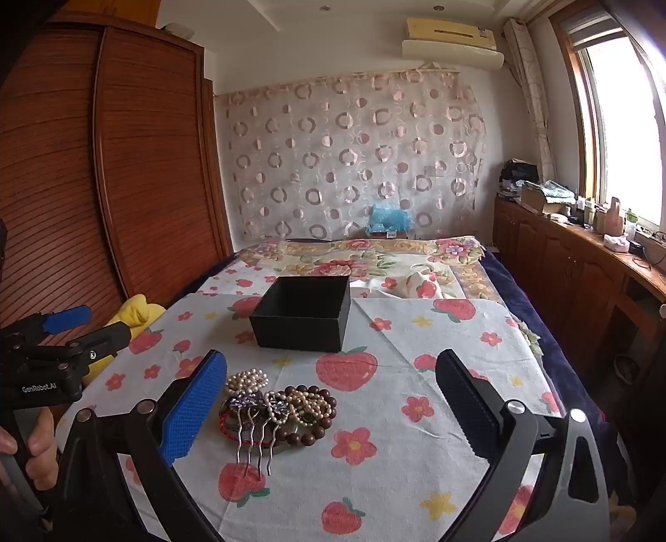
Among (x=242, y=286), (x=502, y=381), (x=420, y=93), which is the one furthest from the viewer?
(x=420, y=93)

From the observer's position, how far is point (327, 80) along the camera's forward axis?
5.417 feet

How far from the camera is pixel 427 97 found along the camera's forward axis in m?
1.576

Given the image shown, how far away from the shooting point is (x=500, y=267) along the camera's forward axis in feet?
3.574

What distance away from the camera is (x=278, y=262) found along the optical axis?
4.508ft

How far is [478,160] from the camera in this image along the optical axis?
5.611 ft

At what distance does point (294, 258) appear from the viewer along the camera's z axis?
1.437m

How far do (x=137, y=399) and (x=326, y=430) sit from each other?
27.2cm

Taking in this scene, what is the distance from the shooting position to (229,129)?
1.934m

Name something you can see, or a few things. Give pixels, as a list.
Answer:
- windowsill [648,226]

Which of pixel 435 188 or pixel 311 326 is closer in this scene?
pixel 311 326

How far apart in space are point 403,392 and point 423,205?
202.1 cm

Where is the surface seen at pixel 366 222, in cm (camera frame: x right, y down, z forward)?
(29.7, -51.3, 217.7)

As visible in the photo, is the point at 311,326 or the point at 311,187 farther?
the point at 311,187

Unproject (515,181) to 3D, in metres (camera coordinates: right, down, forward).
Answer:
(1.468, -0.790, 1.544)

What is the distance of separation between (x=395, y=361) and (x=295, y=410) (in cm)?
14.5

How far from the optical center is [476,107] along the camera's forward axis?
4.977ft

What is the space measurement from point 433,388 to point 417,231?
2.011m
